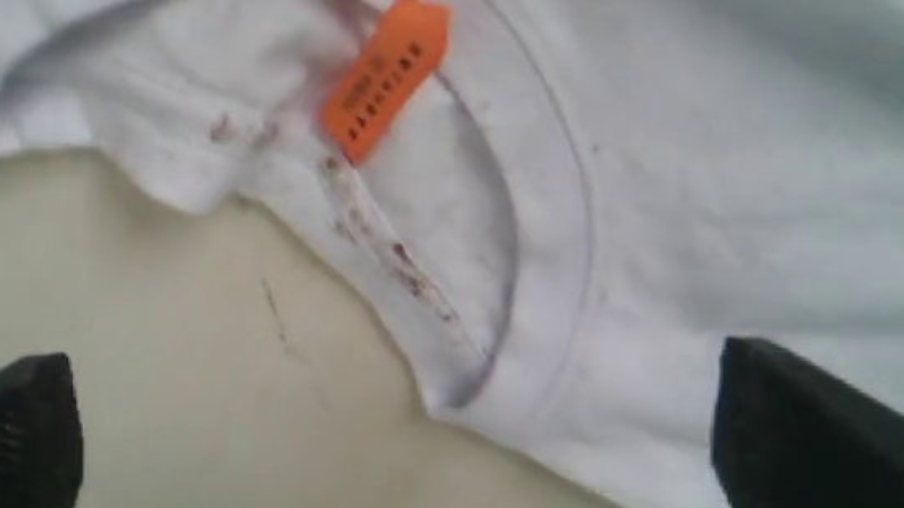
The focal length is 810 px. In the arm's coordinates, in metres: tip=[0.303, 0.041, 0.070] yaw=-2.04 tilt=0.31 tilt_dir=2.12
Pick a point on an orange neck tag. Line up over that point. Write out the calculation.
Orange neck tag: pixel (388, 76)
Going straight down, the gripper lands at: (453, 110)
Gap right in the image ≈ -0.015 m
Gap up in the image ≈ 0.009 m
Image right, in the arm's axes = (cos(yaw), sin(yaw)) = (cos(-2.04), sin(-2.04)) = (-0.452, -0.892)
Image up, in the arm's axes = (-sin(yaw), cos(yaw)) = (0.892, -0.452)
Move = gap right · image right + gap up · image up = -0.015 · (-0.452, -0.892) + 0.009 · (0.892, -0.452) = (0.015, 0.009) m
Goal = tip + move = (0.303, 0.041) + (0.015, 0.009) = (0.318, 0.050) m
Length of the move = √(0.015² + 0.009²) = 0.017 m
Lined up before the move (within 0.02 m)? 0.017 < 0.02, so yes
